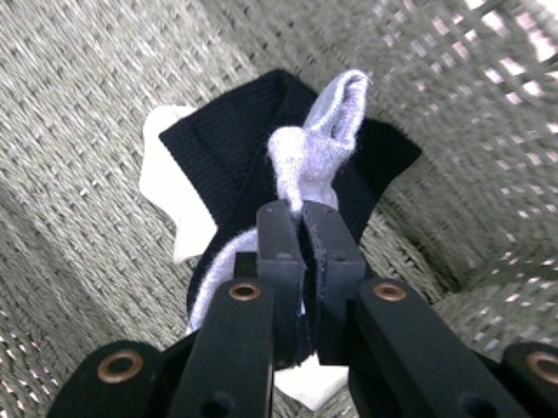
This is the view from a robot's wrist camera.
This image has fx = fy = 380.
Along the camera's viewing axis, the black sock located at column 232, row 157 is 19.6cm out.
Seen from the camera, the spot at pixel column 551, row 35 lies at a depth of 11.8cm.
Of the pair the white sock located at column 161, row 187 and the spot at pixel column 449, row 37, the one farther out is the white sock located at column 161, row 187.
Of the spot at pixel column 79, row 286 and the spot at pixel column 326, row 277, the one nearer the lens is the spot at pixel column 326, row 277.
The straight-line distance between the black sock located at column 232, row 157 and the white sock located at column 161, row 187 is 4.7cm.
The camera depth at the spot at pixel column 170, row 100 is 22.9cm.
The spot at pixel column 117, row 28 sits 23.0cm from the camera.
